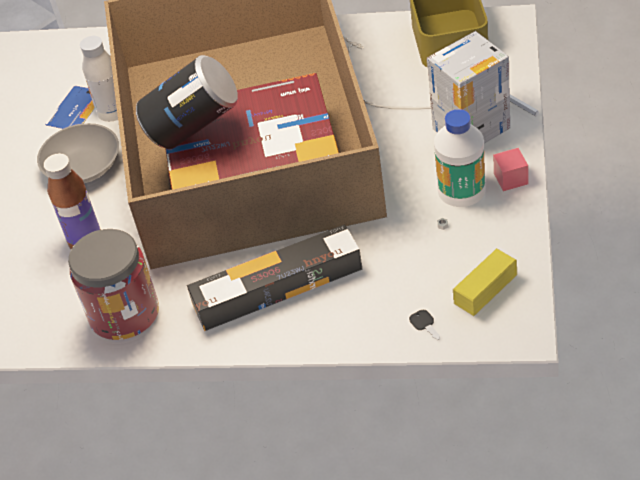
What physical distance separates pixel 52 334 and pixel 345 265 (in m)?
0.359

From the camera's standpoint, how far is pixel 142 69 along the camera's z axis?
1859 mm

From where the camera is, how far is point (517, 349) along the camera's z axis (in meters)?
1.451

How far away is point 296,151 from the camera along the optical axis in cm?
161.8

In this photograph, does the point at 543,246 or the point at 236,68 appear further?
the point at 236,68

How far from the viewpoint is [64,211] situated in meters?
1.577

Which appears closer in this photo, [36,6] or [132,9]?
[132,9]

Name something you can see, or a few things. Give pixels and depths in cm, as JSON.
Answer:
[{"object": "bowl", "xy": [82, 149], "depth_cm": 175.7}, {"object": "bin", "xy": [445, 23], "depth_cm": 184.6}]

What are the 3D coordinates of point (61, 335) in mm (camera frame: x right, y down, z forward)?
(-308, 114, 1546)

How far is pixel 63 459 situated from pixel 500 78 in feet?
3.364

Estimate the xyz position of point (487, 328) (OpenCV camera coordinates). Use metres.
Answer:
(0.191, 0.101, 1.476)

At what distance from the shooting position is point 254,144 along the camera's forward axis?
64.24 inches

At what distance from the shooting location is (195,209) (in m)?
1.540

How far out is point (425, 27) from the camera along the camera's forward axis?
1845mm

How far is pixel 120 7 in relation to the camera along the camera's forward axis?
1.789 m

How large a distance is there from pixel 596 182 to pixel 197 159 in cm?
105.8

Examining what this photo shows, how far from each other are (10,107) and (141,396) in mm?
617

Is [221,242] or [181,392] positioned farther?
[181,392]
